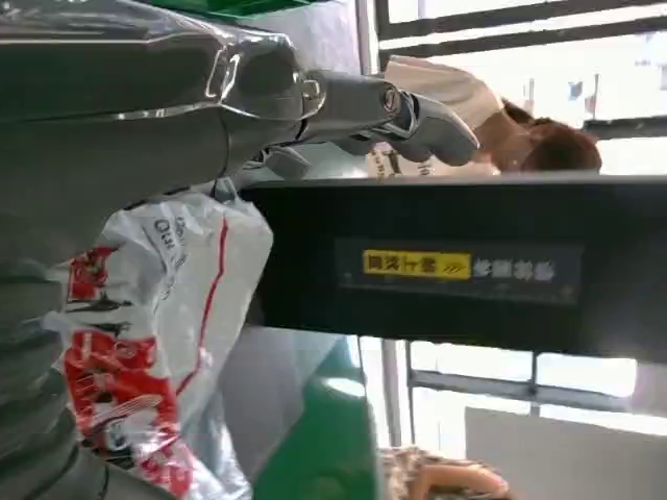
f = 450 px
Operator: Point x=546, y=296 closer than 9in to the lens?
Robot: Nope
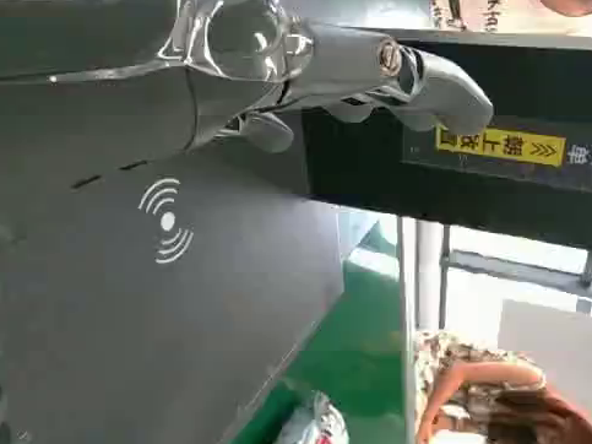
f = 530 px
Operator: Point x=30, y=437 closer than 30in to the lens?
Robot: Yep
